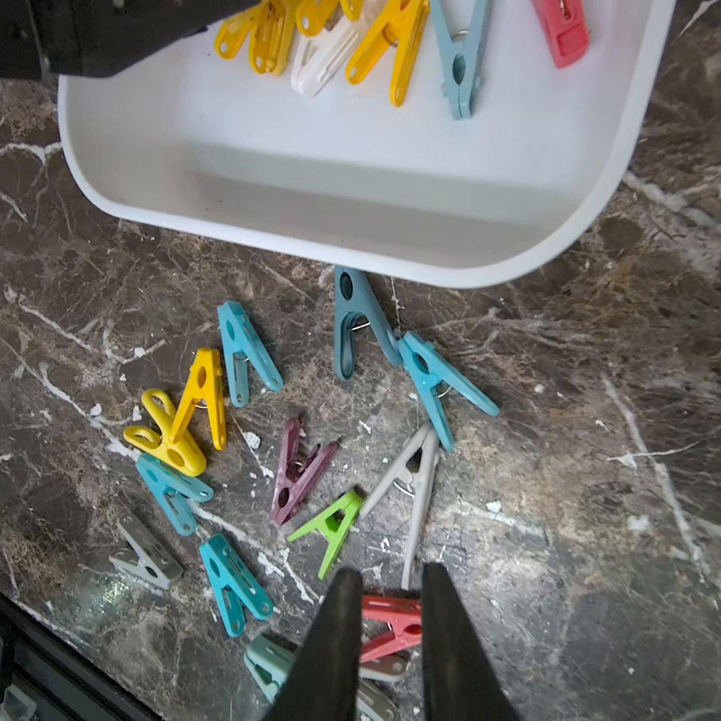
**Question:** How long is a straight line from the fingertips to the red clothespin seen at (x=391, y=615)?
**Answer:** 13.2 cm.

